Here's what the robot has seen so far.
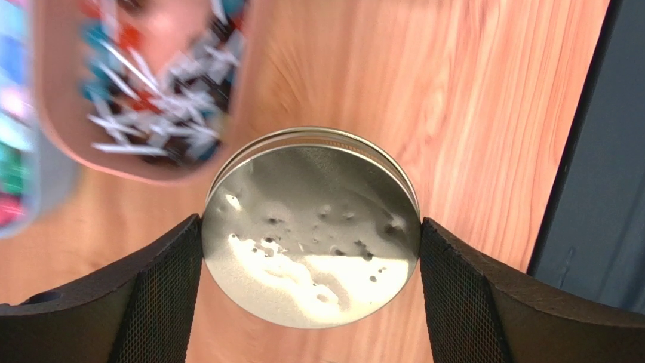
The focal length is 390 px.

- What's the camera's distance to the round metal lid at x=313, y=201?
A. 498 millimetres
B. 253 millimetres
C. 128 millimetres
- C
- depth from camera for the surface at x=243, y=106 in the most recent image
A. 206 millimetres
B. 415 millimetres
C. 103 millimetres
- A
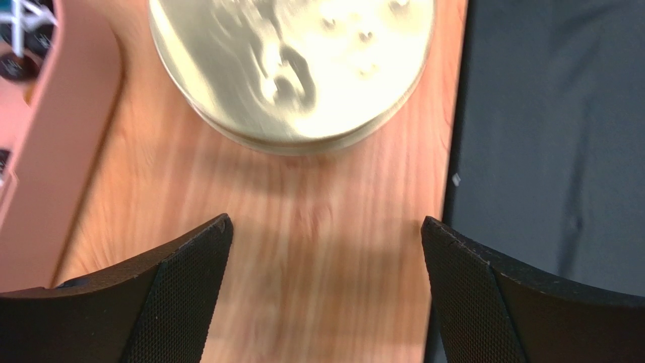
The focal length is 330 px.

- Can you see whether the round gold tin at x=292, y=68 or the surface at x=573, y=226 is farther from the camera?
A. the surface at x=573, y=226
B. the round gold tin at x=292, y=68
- A
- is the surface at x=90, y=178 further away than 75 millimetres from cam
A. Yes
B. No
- A
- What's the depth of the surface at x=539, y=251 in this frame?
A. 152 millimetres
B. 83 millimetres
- A
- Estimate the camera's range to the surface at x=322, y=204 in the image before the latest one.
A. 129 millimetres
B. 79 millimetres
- A
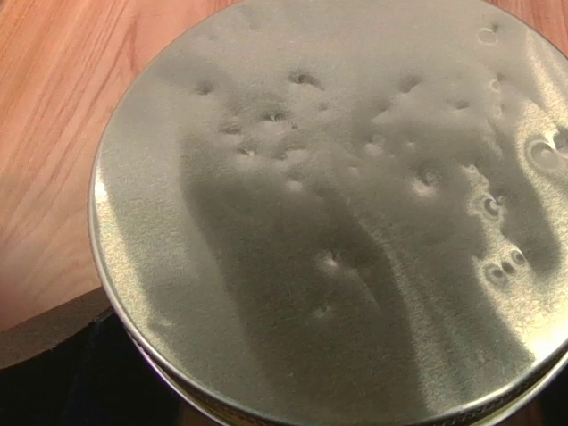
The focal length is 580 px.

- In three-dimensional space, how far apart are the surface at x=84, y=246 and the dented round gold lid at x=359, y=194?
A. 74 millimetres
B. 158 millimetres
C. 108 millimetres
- C
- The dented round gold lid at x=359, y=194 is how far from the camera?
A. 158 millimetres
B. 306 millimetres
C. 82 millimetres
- C
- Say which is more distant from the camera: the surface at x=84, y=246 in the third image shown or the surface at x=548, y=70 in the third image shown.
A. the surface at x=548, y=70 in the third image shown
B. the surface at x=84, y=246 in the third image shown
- B
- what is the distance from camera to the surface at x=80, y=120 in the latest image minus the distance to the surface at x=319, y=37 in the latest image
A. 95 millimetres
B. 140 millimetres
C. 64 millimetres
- A
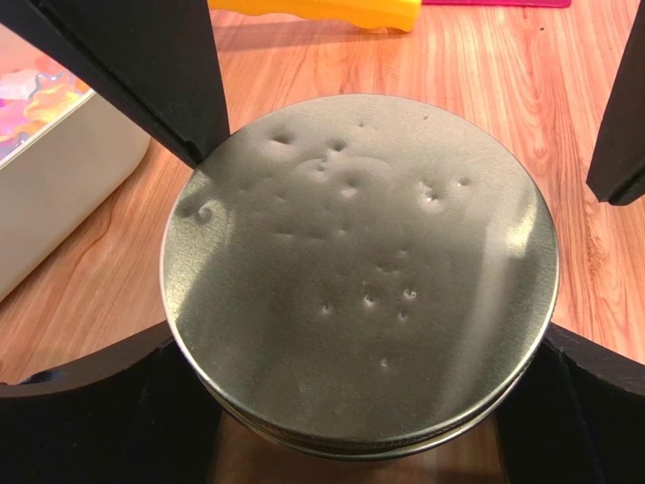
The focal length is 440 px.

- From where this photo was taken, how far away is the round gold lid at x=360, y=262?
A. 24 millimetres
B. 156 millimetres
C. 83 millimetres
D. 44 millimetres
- C
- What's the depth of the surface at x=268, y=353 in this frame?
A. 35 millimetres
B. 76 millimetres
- B
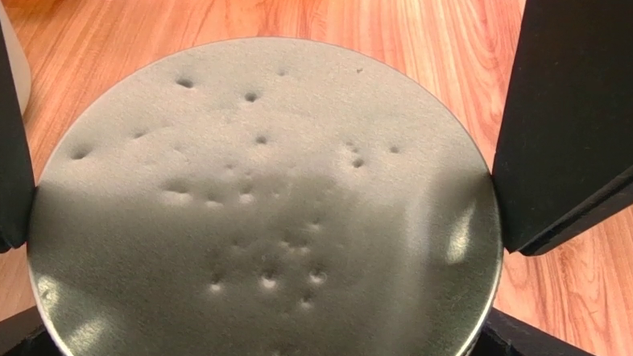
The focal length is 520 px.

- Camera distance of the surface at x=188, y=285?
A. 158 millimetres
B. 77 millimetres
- B
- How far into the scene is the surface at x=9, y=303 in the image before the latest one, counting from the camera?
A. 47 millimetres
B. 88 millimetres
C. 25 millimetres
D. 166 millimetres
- D
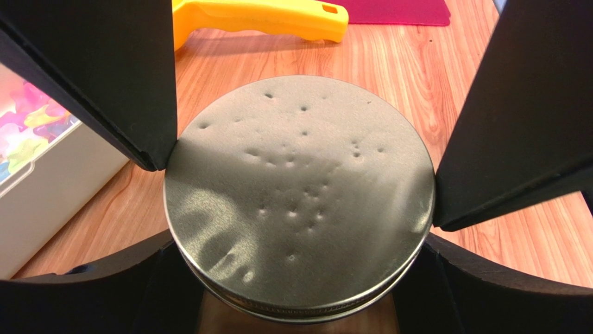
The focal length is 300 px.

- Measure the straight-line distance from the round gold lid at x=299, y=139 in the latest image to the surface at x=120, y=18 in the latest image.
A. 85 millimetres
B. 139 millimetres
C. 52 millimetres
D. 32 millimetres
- C
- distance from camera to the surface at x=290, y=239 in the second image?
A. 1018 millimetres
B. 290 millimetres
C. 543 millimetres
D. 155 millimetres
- D
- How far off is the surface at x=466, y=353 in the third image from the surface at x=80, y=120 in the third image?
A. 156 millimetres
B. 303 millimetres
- A
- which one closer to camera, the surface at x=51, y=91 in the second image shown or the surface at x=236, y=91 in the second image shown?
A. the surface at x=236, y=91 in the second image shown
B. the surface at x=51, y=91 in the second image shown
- A
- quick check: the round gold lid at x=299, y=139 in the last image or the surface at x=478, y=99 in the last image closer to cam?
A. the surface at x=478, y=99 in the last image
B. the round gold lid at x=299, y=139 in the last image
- A
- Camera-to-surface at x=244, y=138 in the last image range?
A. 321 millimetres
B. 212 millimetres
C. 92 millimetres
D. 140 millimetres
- C
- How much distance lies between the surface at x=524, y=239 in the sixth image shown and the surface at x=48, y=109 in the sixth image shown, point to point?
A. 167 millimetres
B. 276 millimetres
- B
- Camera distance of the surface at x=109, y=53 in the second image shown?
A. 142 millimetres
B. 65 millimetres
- A
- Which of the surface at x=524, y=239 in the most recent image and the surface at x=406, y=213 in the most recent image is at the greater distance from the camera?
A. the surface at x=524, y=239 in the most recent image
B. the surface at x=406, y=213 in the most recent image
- A
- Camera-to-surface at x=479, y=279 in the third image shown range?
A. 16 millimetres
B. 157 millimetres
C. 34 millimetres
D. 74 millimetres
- D
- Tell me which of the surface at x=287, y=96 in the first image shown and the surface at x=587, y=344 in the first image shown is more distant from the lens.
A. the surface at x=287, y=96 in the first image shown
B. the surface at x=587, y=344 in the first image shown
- A
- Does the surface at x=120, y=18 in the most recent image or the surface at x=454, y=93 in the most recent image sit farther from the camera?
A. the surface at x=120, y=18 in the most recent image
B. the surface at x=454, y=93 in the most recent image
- B
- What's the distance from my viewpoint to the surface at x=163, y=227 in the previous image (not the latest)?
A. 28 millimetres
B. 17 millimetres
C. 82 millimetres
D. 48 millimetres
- C
